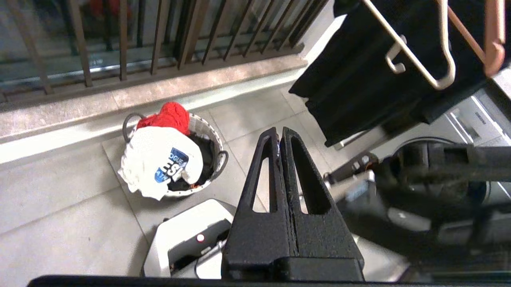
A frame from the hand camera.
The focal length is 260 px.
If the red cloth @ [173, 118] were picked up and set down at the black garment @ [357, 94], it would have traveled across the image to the right.
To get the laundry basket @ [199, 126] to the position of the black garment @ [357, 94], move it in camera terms 62.0 centimeters right, 9.8 centimeters up and 25.3 centimeters back.
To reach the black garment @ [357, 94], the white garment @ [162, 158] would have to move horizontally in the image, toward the right.
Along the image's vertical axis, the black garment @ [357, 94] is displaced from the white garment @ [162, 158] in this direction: up.
